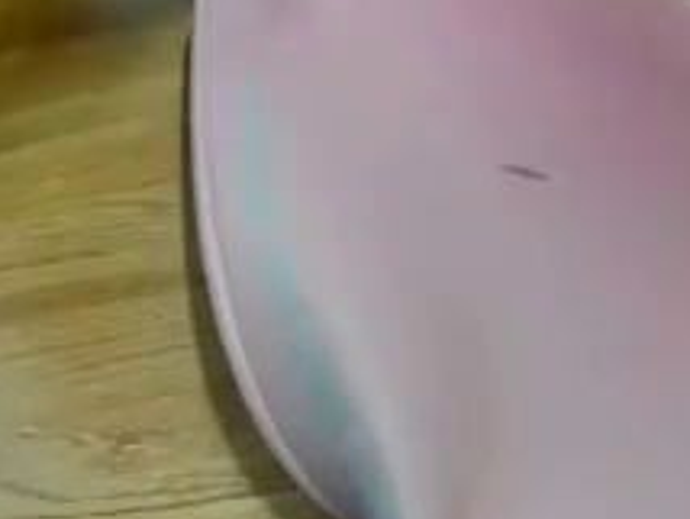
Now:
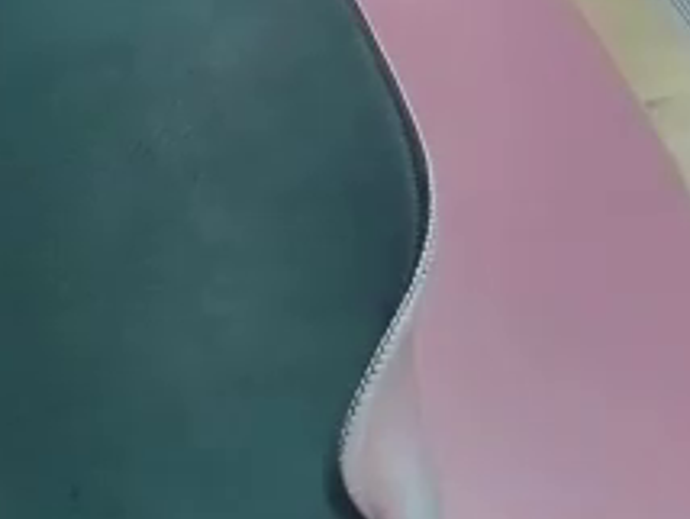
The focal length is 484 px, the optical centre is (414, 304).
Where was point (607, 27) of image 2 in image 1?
out of view
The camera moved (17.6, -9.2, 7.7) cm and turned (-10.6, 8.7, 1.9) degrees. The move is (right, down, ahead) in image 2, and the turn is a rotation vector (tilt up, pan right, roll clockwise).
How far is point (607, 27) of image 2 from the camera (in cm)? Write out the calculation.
Match in image 1: out of view, so can't triangulate
Depth by eye ≈ 27.5 cm
